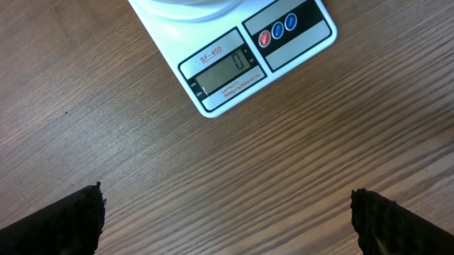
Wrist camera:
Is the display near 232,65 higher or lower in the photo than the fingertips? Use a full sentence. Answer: In the photo, the display near 232,65 appears higher than the fingertips.
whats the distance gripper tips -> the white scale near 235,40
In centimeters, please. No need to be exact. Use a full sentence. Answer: Measured from the fingertips, the white scale near 235,40 is 18 cm away.
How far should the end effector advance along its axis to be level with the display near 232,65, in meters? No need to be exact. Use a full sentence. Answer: The remaining forward travel before the fingers are even with the display near 232,65 is 0.18 m.
